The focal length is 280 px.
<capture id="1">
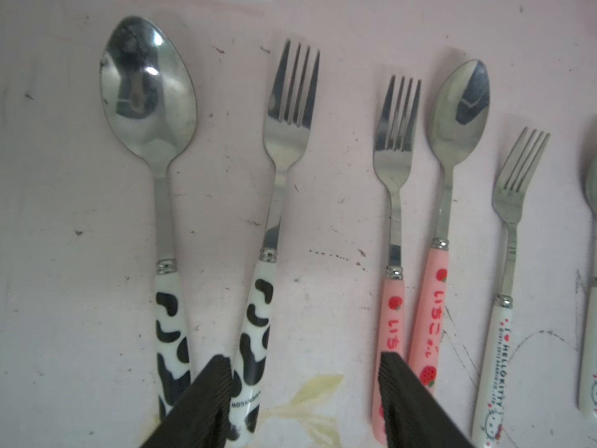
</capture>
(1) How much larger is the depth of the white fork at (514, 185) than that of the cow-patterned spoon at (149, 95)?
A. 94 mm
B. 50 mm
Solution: B. 50 mm
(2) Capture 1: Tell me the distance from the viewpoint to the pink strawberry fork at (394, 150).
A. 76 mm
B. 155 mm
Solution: B. 155 mm
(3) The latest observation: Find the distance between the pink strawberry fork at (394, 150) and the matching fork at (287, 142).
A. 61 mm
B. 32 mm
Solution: A. 61 mm
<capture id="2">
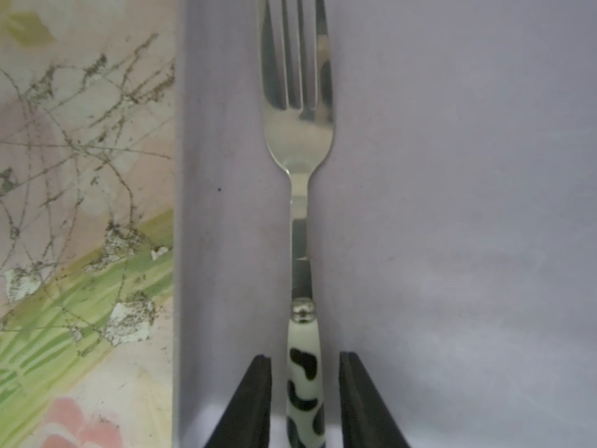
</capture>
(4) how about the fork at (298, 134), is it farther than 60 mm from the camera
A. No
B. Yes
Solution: B. Yes
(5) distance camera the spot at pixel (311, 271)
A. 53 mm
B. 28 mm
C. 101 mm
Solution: C. 101 mm
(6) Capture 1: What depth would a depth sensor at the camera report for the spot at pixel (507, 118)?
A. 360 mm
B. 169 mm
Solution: B. 169 mm
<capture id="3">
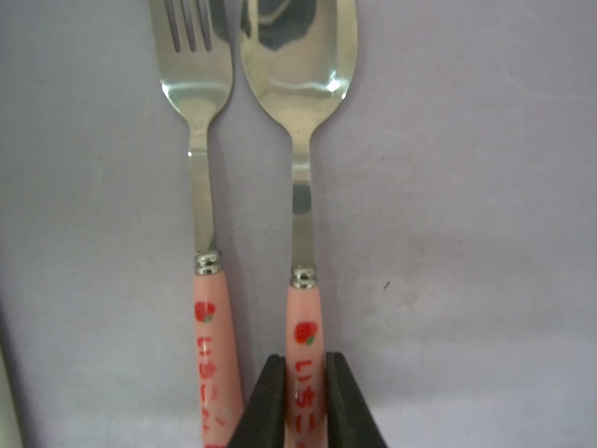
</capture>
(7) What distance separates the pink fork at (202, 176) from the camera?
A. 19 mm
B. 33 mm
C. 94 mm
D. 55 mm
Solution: C. 94 mm
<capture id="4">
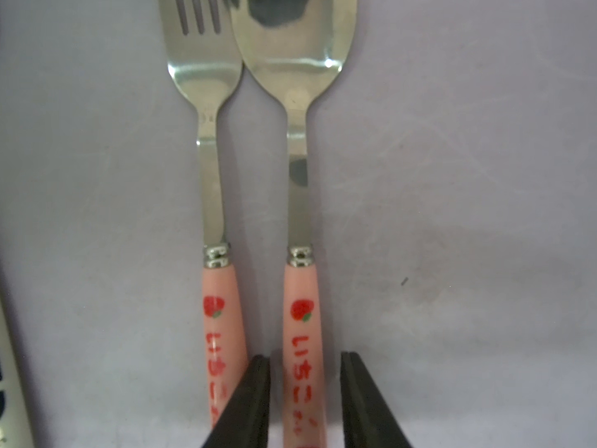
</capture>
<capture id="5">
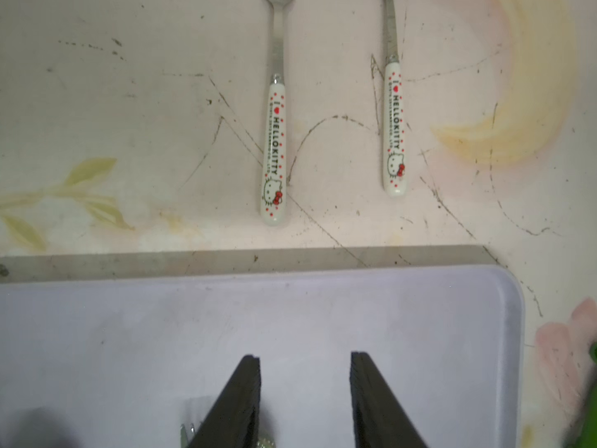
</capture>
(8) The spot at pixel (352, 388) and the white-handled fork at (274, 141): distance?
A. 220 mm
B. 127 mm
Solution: B. 127 mm
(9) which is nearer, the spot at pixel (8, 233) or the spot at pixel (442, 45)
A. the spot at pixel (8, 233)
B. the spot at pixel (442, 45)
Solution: A. the spot at pixel (8, 233)
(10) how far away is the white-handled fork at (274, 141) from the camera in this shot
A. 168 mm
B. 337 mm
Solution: A. 168 mm
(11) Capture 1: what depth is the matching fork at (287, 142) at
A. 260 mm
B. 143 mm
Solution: B. 143 mm
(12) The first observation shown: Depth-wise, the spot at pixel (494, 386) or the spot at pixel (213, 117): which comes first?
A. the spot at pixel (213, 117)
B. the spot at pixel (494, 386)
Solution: A. the spot at pixel (213, 117)
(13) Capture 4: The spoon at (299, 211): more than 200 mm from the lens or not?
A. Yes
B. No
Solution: B. No
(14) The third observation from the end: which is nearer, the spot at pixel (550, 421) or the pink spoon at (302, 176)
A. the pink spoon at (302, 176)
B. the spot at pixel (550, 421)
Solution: A. the pink spoon at (302, 176)
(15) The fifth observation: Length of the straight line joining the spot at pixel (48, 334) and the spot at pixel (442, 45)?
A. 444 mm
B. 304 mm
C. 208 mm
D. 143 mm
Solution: B. 304 mm
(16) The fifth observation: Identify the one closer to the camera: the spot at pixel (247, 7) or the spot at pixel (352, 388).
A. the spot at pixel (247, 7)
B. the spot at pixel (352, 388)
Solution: B. the spot at pixel (352, 388)
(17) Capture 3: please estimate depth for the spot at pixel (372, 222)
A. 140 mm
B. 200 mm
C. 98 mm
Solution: C. 98 mm
